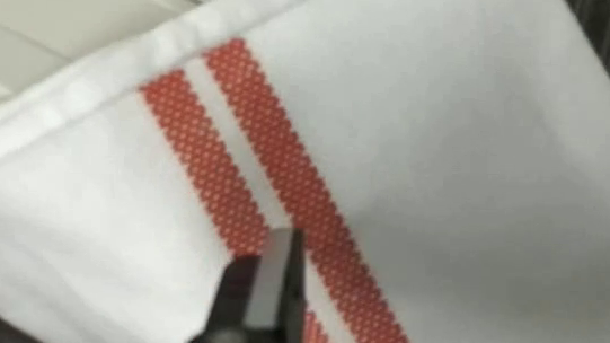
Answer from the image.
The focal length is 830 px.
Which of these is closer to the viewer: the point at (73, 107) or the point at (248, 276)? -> The point at (248, 276).
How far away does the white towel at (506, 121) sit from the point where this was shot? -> 19.1 centimetres.
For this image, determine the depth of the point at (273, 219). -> 18.6 centimetres.
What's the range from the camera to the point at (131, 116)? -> 18.2 centimetres.
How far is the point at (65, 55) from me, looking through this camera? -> 19.5 centimetres.
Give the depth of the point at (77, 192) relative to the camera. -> 18.3 centimetres.
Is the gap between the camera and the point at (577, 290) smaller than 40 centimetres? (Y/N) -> Y.
